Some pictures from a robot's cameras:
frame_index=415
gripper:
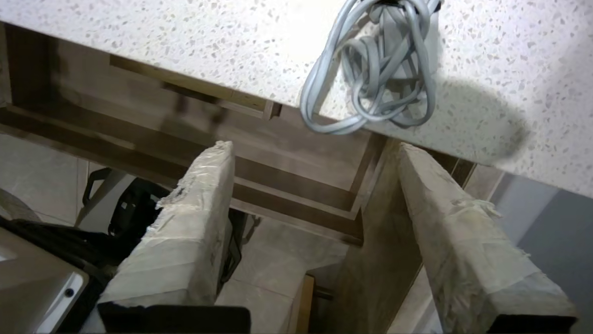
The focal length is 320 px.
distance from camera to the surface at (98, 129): 36.0 inches
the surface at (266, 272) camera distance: 53.3 inches
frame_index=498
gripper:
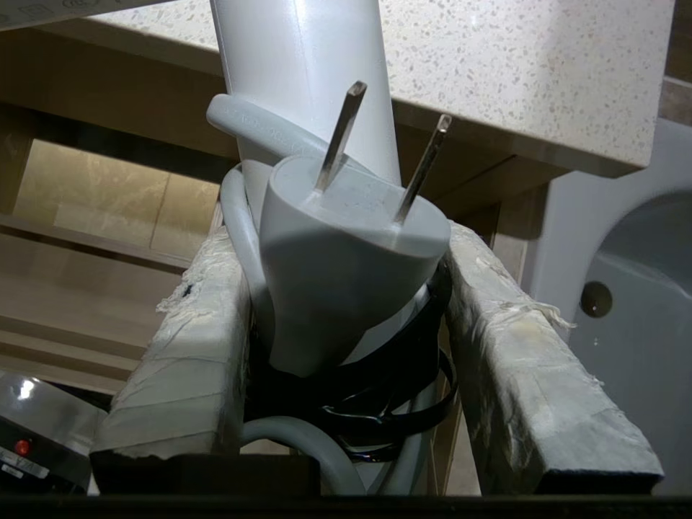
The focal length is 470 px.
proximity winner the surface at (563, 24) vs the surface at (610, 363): the surface at (563, 24)
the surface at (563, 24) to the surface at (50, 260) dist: 34.1 inches
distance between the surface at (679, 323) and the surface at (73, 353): 47.3 inches
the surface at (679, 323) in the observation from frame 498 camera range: 41.4 inches
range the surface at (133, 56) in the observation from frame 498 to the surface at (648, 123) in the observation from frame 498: 17.6 inches
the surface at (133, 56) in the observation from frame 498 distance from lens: 16.2 inches
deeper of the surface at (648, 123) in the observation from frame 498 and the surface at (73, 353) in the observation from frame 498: the surface at (73, 353) in the observation from frame 498
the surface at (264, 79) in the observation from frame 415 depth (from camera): 11.3 inches
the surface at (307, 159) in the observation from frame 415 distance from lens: 35.5 inches
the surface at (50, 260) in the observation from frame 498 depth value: 32.3 inches
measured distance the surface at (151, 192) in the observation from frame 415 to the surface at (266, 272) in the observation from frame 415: 23.3 inches
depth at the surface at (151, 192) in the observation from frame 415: 41.2 inches
